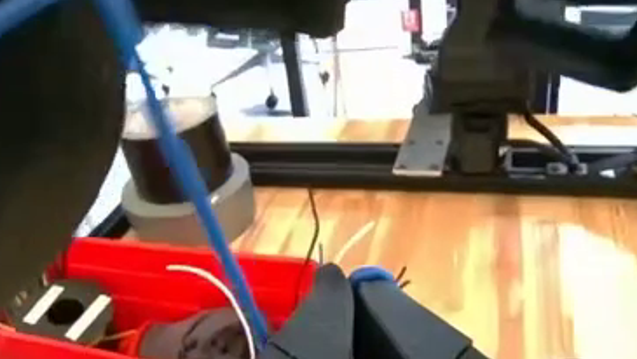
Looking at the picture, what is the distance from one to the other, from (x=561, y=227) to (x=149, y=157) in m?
0.377

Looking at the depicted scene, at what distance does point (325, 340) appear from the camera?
7.4 centimetres

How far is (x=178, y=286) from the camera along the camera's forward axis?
1.289 ft

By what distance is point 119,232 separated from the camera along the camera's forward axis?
57.8 cm

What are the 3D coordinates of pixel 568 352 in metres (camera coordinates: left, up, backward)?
(-0.170, -0.119, -0.389)

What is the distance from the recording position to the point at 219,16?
10.6cm

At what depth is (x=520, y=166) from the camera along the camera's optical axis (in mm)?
574

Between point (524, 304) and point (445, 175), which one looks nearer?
point (524, 304)

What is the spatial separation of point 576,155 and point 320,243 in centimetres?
26.3

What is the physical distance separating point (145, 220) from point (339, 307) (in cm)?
48.9

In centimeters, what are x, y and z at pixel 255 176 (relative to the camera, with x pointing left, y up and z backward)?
(7.2, 0.3, -63.5)

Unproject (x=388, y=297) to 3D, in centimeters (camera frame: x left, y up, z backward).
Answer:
(-1.1, -1.9, -9.0)

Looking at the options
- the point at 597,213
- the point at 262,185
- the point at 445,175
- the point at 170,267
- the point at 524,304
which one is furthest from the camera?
the point at 262,185

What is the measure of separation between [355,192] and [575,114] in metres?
0.264

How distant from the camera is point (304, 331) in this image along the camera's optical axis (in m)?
0.076

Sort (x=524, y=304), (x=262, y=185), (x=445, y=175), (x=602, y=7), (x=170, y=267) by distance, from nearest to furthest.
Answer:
(x=602, y=7), (x=170, y=267), (x=524, y=304), (x=445, y=175), (x=262, y=185)

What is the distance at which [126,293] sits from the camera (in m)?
0.411

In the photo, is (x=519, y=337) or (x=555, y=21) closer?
(x=555, y=21)

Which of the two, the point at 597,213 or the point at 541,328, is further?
the point at 597,213

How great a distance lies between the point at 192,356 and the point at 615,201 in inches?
15.73

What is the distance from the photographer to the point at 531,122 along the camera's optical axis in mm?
575

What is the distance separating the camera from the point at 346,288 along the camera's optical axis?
9.4 cm

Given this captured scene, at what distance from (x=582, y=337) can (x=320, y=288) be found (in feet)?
1.207
